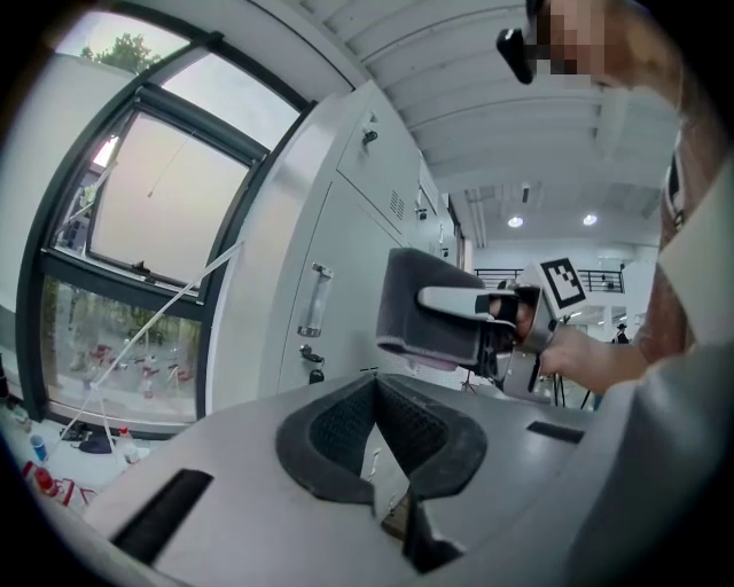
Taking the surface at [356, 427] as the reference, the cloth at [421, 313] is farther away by 0.101 m.
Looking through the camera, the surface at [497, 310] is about 0.149 m away.
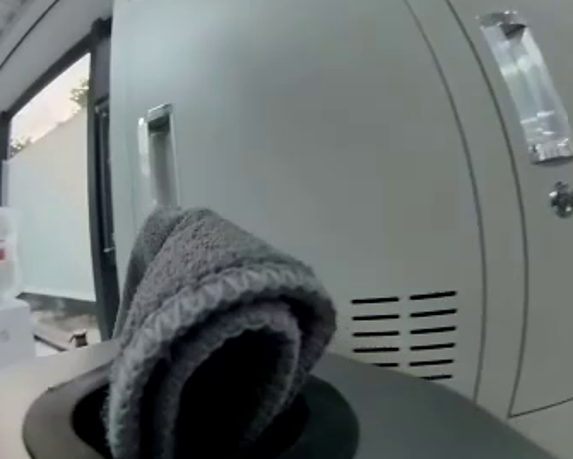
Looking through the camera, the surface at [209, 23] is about 0.183 m away.
